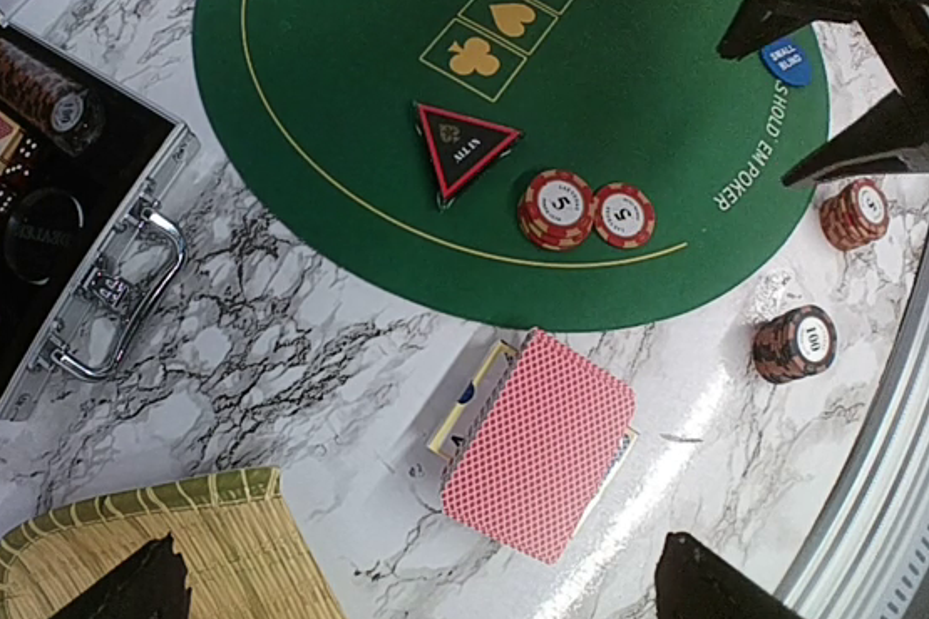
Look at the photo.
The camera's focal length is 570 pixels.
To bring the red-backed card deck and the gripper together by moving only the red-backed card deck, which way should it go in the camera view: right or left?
left
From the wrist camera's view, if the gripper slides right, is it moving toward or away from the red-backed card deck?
toward
